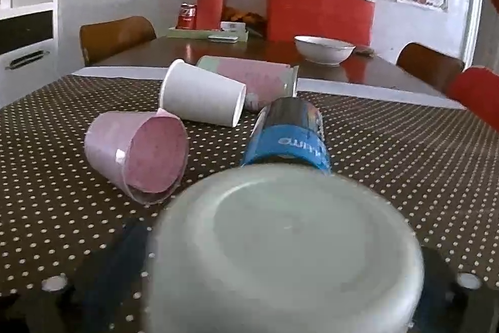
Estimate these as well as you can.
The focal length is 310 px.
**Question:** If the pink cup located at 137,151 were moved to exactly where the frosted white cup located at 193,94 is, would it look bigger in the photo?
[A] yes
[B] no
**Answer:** B

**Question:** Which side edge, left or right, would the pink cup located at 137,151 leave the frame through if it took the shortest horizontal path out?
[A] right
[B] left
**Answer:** B

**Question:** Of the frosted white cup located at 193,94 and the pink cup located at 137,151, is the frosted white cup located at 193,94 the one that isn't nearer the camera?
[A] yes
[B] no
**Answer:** A

